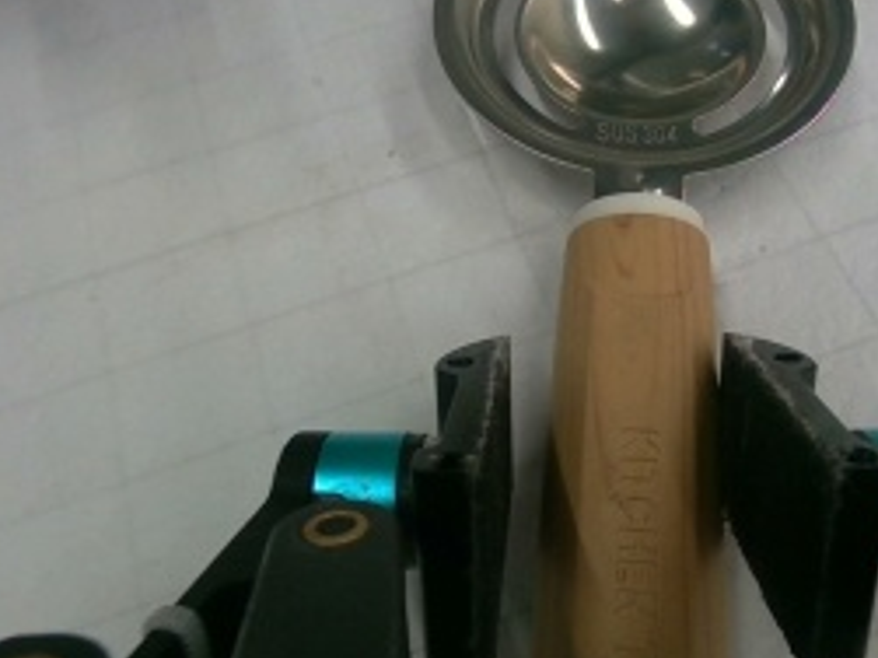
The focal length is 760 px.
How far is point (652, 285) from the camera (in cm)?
9.2
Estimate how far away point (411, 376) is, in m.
0.121
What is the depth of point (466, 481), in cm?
6.7
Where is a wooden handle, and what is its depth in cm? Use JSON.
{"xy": [634, 628], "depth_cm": 7.5}
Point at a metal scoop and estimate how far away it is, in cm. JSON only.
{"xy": [648, 64], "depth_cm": 13.4}
